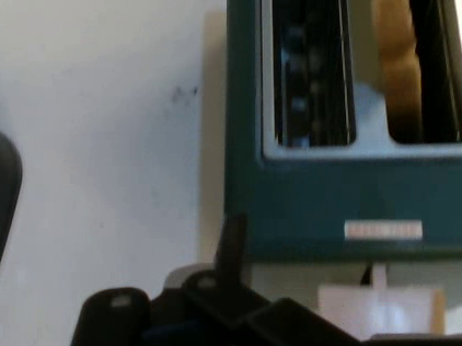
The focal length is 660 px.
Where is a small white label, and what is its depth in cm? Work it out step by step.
Position in the image: (358, 229)
Opposite edges: (344, 229), (422, 229)
Span in the image = 422 - 344 = 78 px
Physical span ≈ 3.1 cm
Distance from the camera = focal length * physical span / span in the image = 660 * 3.1 / 78 = 26.2 cm
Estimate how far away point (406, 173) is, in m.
0.272
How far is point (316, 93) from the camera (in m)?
0.383
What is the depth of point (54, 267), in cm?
42.5
